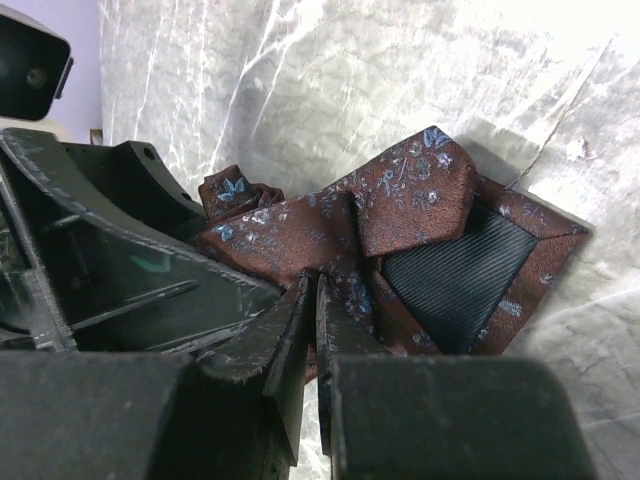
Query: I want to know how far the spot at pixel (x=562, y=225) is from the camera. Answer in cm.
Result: 10.2 cm
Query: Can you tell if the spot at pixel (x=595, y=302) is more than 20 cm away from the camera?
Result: nope
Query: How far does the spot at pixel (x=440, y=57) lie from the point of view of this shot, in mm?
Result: 124 mm
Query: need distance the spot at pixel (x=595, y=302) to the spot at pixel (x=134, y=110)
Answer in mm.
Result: 414 mm
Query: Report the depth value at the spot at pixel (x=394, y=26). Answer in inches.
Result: 5.3 in
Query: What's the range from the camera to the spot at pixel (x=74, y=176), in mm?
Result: 150 mm
